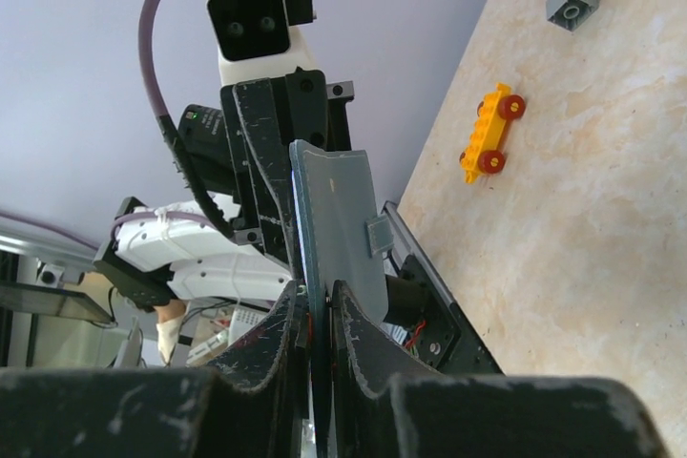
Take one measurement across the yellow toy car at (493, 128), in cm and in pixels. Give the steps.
Real size ≈ 11.3 cm
Edges: (474, 180), (509, 87)
Apparent size = √((509 - 474)² + (180 - 87)²) = 99 px
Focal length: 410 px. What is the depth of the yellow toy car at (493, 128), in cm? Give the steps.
Depth = focal length × real size / apparent size = 410 × 11.3 / 99 = 46.8 cm
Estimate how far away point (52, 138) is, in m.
0.703
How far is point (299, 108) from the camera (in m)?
0.225
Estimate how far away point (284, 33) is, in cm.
23.8
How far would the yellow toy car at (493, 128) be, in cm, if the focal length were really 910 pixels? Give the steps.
Depth = focal length × real size / apparent size = 910 × 11.3 / 99 = 103.9 cm
